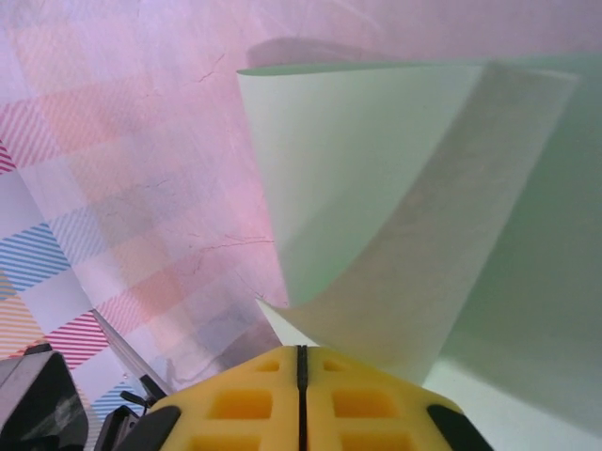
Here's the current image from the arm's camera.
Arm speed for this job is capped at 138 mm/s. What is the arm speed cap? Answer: 138 mm/s
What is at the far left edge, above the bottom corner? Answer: a colorful checkered cloth
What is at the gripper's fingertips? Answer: A pale green sheet of paper is at the fingertips.
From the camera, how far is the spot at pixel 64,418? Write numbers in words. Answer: fourteen centimetres
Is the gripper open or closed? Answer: The gripper is closed.
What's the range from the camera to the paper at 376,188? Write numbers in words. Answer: eight centimetres
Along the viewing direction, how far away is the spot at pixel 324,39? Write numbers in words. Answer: seven centimetres
